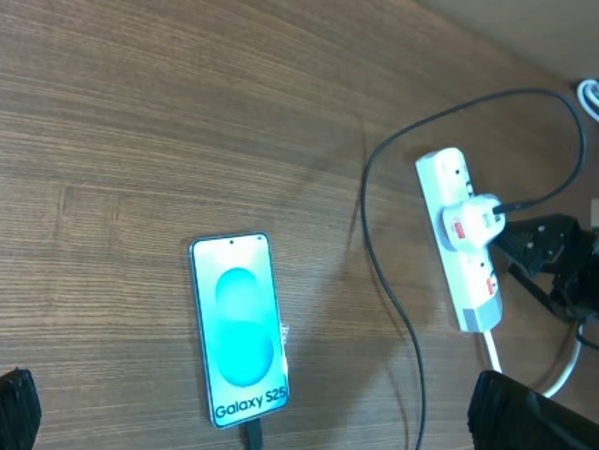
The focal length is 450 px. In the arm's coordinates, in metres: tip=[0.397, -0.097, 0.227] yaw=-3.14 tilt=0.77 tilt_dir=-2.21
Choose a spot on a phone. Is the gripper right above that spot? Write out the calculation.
Phone: pixel (235, 291)
Going straight down, the gripper lands at: (77, 324)
Gap right in the picture ≈ 0.117 m
Gap up in the picture ≈ 0.024 m
Picture right, in the arm's axes = (cos(yaw), sin(yaw)) = (cos(-3.14), sin(-3.14)) = (-1.000, -0.002)
Picture up, in the arm's axes = (-sin(yaw), cos(yaw)) = (0.002, -1.000)
Move = gap right × picture right + gap up × picture up = 0.117 × (-1.000, -0.002) + 0.024 × (0.002, -1.000) = (-0.117, -0.024) m
Target = tip + move = (0.397, -0.097) + (-0.117, -0.024) = (0.280, -0.121) m
Length of the move = √((-0.117)² + (-0.024)²) = 0.119 m
Lined up (within 0.02 m)? 0.119 ≥ 0.02, so no
